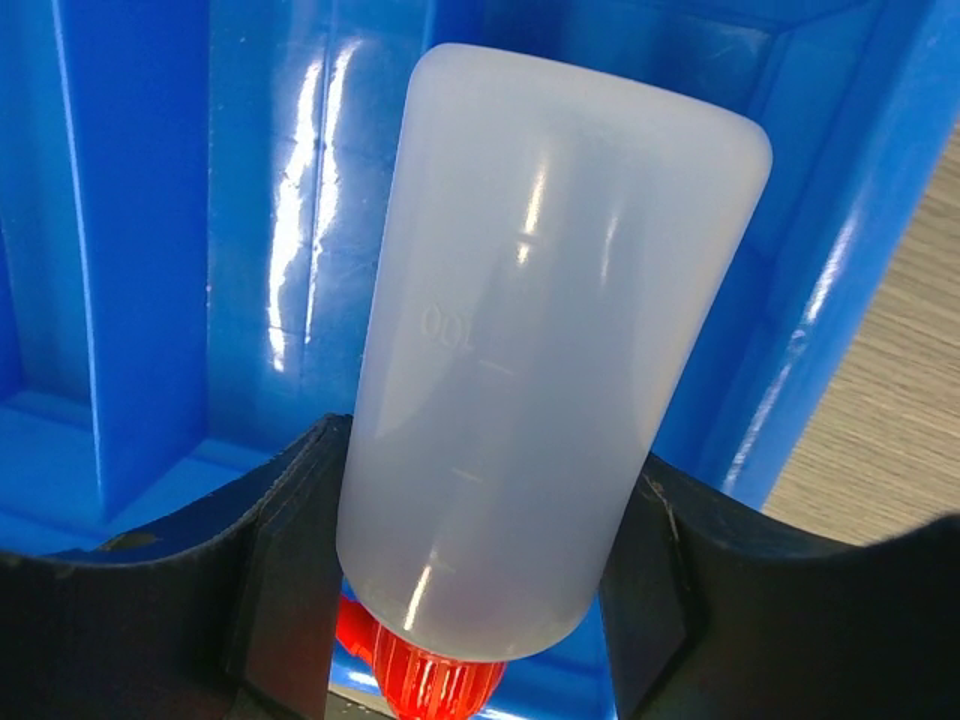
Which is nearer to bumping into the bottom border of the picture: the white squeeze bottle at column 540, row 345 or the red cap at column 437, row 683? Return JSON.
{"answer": "the red cap"}
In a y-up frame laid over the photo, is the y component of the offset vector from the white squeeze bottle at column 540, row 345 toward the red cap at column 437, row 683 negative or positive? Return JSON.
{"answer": "negative"}
